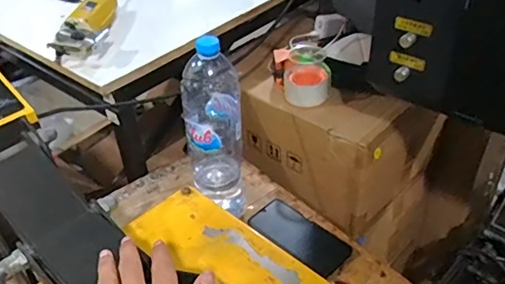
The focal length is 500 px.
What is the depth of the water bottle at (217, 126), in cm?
77.5
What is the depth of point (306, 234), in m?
0.810
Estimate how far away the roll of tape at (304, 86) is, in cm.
92.9
